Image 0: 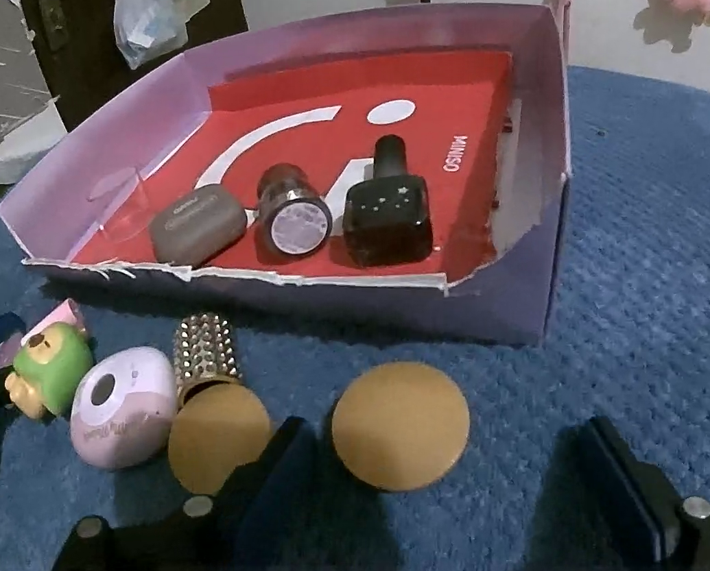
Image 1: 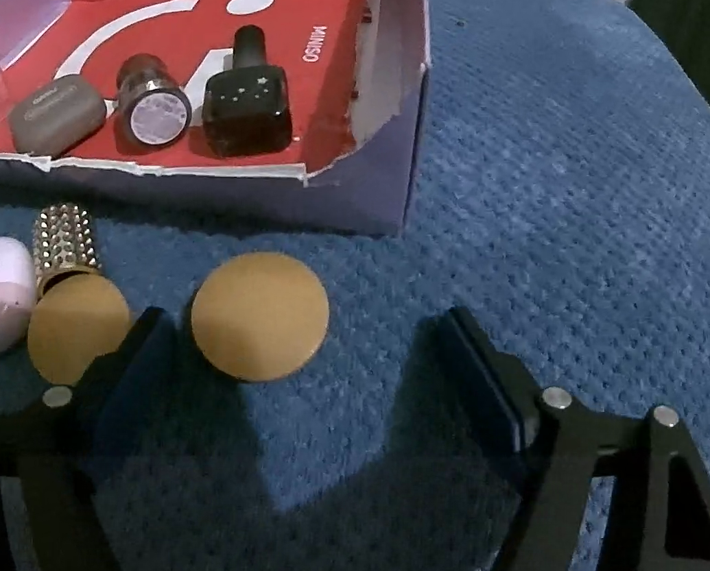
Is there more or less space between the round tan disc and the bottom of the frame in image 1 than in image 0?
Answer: more
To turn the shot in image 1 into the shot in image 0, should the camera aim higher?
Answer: yes
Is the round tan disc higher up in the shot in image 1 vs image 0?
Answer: yes
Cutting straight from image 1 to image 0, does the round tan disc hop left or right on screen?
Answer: right
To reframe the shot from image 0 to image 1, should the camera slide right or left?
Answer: right
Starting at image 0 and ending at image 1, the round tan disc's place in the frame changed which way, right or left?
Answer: left
